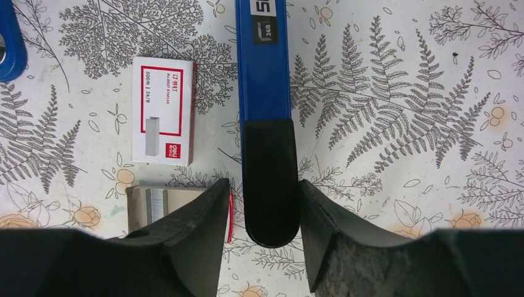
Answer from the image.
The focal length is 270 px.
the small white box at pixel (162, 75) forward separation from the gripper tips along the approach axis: 6.2 centimetres
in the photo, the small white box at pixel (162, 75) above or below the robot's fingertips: above
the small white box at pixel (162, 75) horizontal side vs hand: left
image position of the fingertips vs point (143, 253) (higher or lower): higher
